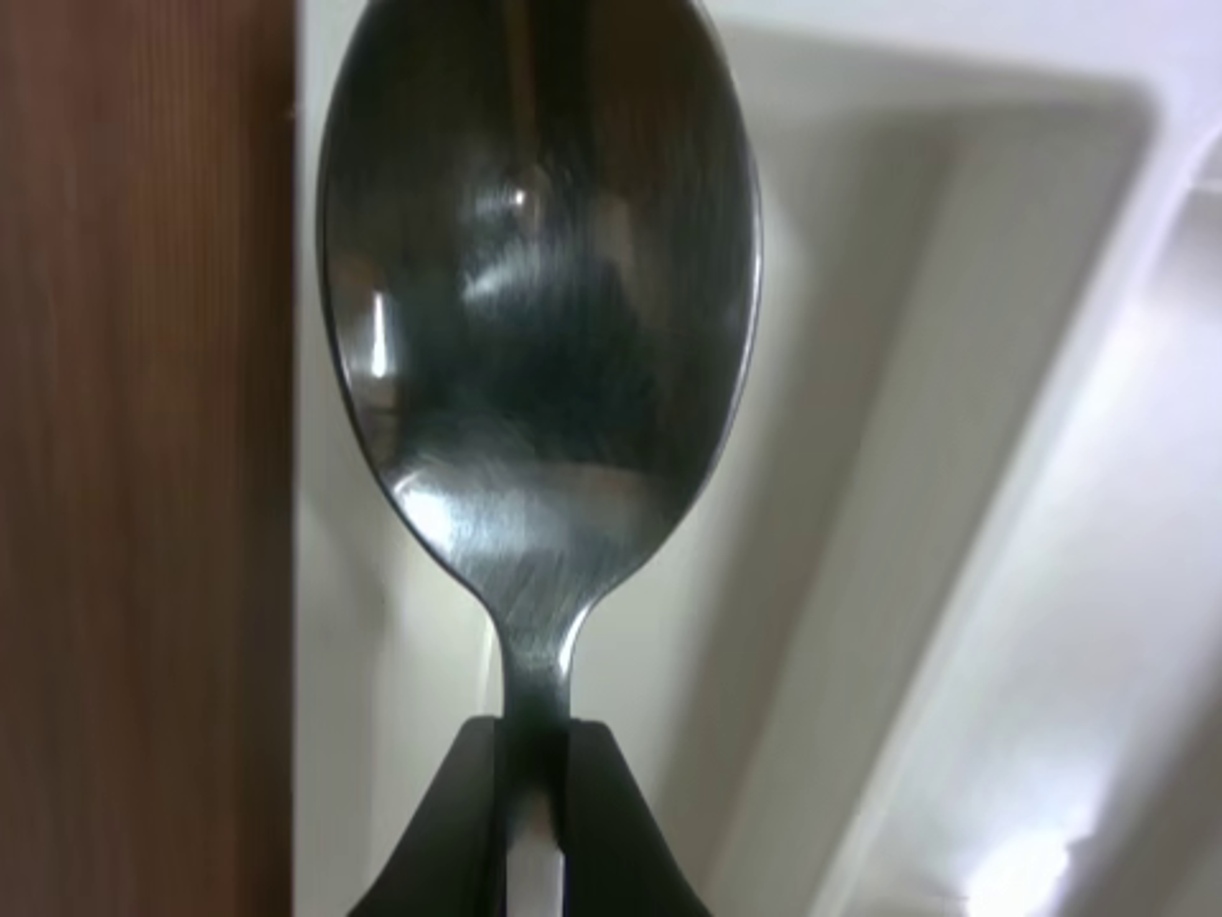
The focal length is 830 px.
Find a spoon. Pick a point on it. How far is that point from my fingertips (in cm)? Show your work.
Where the fingertips would meet: at (525, 759), depth ≈ 9.5 cm
Spoon: at (543, 212), depth ≈ 8.4 cm
Ahead = object depth - fingertip depth = 8.4 - 9.5 = -1.1 cm
Right of the fingertips ≈ 0.2 cm
Down from the fingertips ≈ -5.9 cm
Distance = √(ahead² + right² + down²) = √((-1.1)² + 0.2² + (-5.9)²) = 6.0 cm
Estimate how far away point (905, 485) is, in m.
0.155
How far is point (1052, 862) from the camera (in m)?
0.204
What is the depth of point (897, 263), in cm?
15.4
